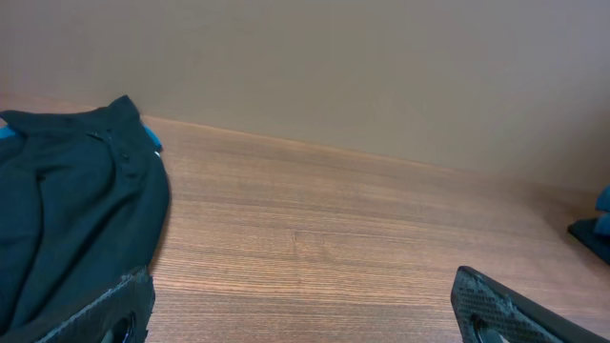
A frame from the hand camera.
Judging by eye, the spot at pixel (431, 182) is 621mm from the camera.
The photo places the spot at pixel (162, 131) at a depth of 536mm.
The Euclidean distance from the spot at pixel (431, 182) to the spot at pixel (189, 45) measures 517mm.
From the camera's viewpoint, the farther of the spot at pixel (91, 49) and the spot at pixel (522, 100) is the spot at pixel (522, 100).
